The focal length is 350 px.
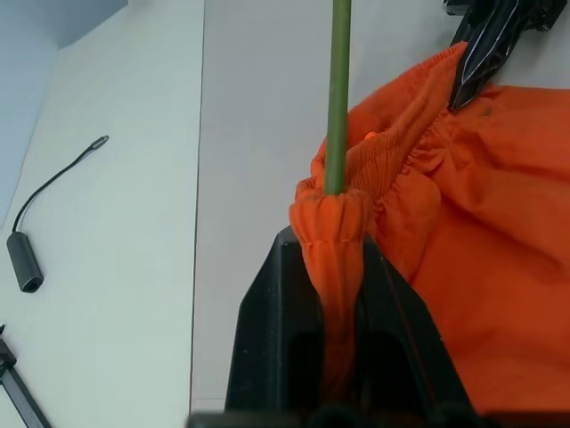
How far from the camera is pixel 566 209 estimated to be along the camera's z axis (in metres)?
0.17

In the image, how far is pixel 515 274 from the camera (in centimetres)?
16.9

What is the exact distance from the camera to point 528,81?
23.4 centimetres

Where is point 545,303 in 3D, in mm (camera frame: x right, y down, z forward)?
(120, 39, 159)

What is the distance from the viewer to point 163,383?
276 millimetres

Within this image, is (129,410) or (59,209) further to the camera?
(59,209)

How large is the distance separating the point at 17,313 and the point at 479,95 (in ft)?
1.69

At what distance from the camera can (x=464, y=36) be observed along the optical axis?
21.3 centimetres

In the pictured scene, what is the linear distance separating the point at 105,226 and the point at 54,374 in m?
0.16

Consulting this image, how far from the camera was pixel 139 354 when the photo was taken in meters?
0.30

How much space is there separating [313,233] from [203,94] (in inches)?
15.17

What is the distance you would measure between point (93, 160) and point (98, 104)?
0.12 metres

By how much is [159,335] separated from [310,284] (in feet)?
0.89

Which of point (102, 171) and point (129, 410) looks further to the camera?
point (102, 171)

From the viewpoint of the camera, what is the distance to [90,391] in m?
0.31

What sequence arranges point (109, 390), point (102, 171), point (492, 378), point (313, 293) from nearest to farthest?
1. point (313, 293)
2. point (492, 378)
3. point (109, 390)
4. point (102, 171)

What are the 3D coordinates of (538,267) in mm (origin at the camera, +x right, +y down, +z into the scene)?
(122, 23, 167)

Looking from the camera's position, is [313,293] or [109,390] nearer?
[313,293]

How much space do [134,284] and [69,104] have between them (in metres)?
0.41

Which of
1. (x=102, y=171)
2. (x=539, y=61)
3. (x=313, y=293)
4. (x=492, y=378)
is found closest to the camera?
(x=313, y=293)

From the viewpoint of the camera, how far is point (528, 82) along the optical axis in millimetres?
234

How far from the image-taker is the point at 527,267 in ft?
0.55

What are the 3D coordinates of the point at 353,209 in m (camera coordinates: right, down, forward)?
(0.013, -0.001, 0.065)
